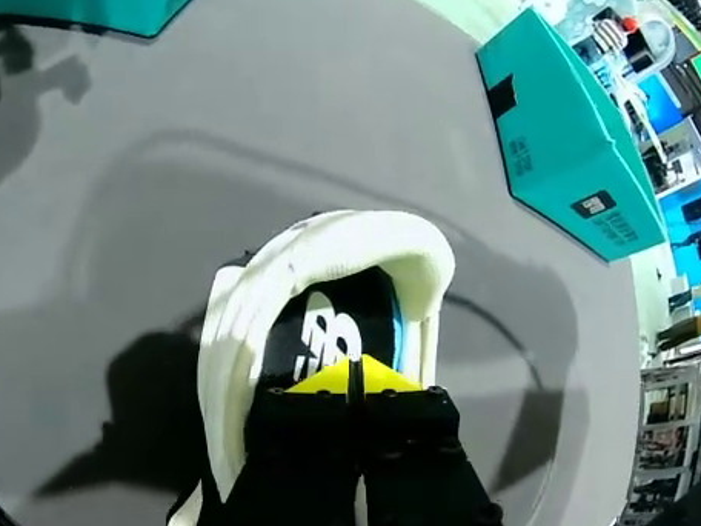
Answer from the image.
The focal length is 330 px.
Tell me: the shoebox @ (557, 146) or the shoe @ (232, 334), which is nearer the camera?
the shoe
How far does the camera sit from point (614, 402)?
400mm
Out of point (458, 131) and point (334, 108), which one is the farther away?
point (458, 131)
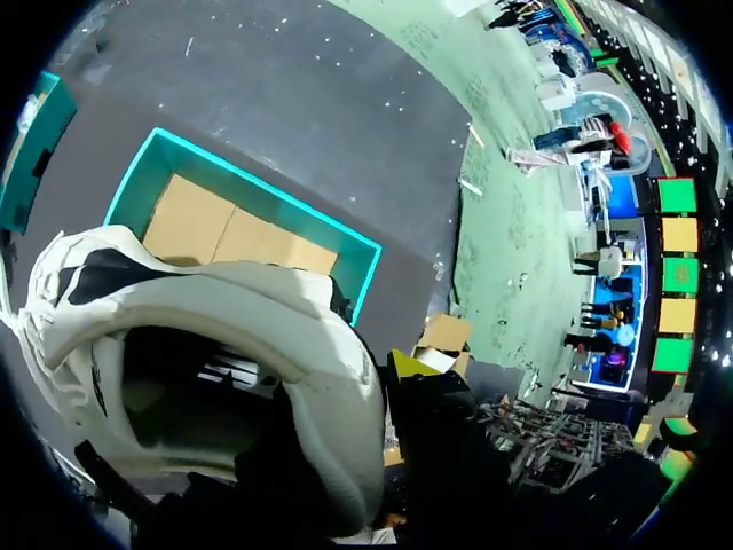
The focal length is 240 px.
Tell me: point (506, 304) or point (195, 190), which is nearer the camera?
point (195, 190)
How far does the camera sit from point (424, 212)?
1613mm
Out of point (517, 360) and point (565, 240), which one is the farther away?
point (565, 240)
